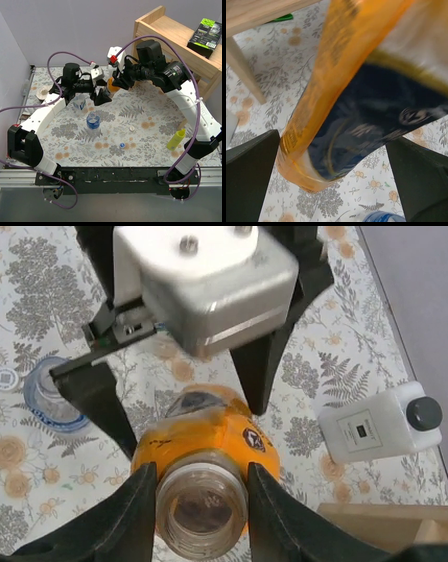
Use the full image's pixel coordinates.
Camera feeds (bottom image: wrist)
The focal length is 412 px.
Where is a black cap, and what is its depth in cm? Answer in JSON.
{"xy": [424, 413], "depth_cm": 42.4}
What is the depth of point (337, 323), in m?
0.632
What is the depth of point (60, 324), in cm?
52.7
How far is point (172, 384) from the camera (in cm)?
54.9
